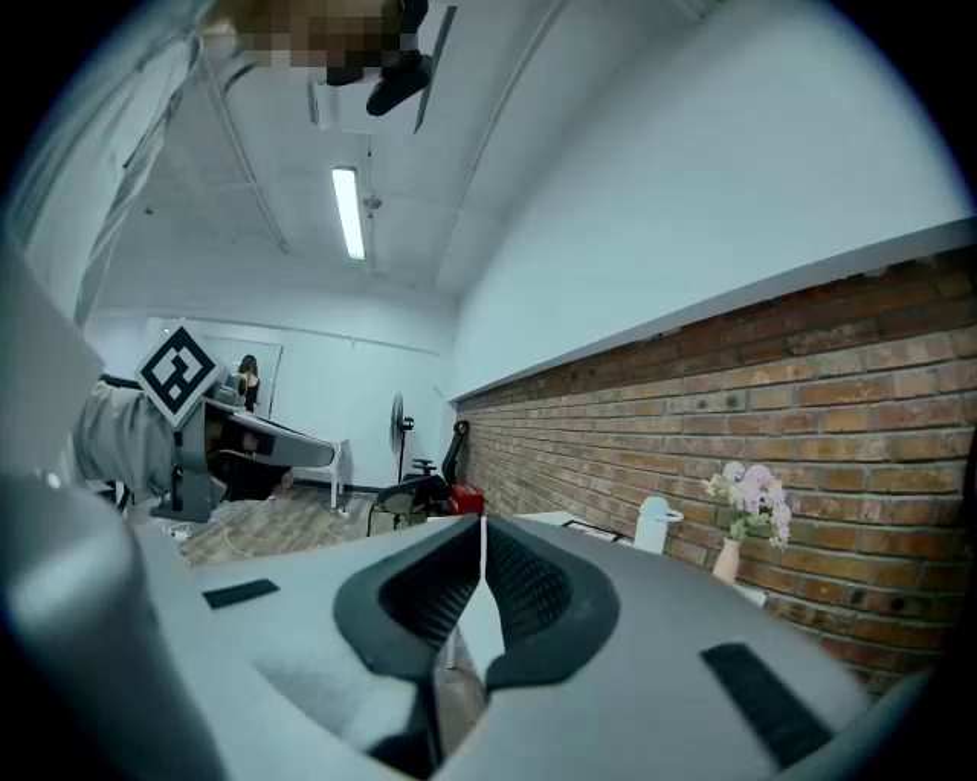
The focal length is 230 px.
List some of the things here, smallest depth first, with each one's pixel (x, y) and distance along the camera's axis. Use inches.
1. white bottle: [655, 517], 19.0 in
2. red box: [466, 498], 68.8 in
3. black office chair: [428, 491], 73.6 in
4. black electric fan: [400, 424], 106.4 in

